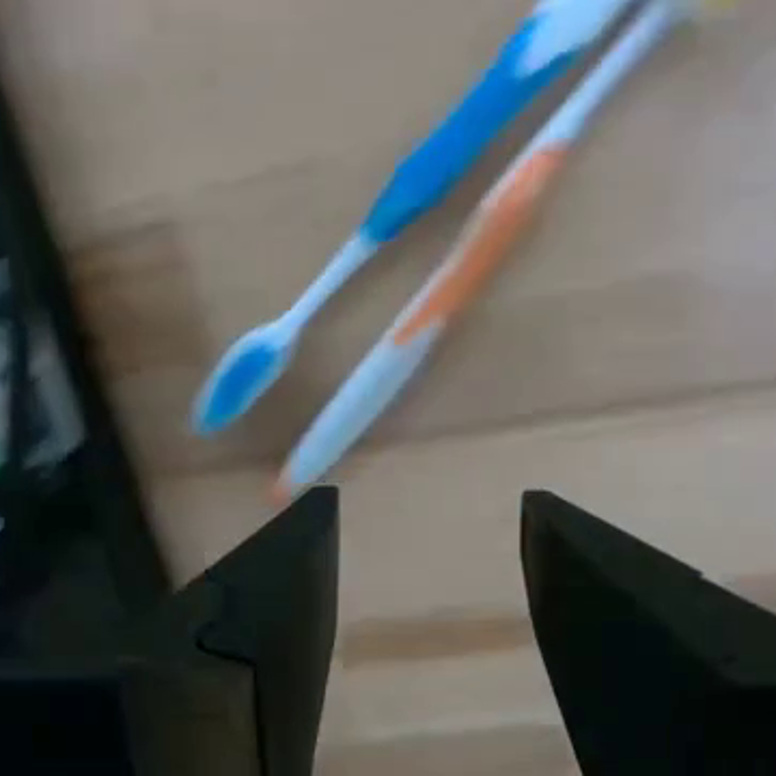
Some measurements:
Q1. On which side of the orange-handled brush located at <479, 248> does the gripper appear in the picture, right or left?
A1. left

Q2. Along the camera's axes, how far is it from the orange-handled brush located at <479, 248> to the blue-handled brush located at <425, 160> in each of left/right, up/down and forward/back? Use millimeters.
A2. left: 14, then up: 18, then back: 10

